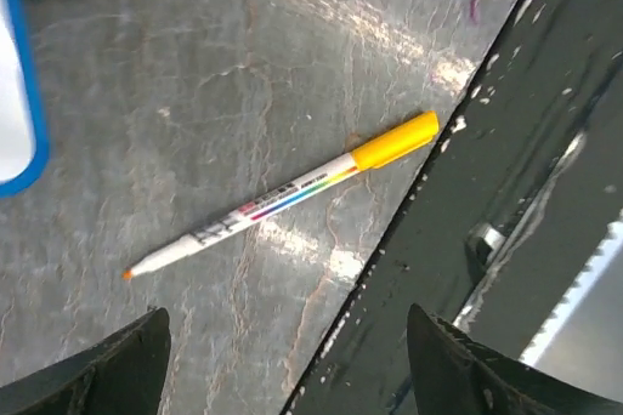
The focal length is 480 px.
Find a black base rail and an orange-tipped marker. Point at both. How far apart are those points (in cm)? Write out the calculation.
Black base rail: pixel (481, 268), depth ≈ 26.4 cm
Orange-tipped marker: pixel (287, 193), depth ≈ 23.1 cm
Difference across the image ≈ 11.4 cm
Depth difference = 26.4 − 23.1 = 3.3 cm
Straight-line distance = √(difference across the image² + depth difference²) = √(11.4² + 3.3²) = 11.9 cm
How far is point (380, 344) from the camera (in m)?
0.276
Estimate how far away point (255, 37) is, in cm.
21.0
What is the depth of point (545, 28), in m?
0.223
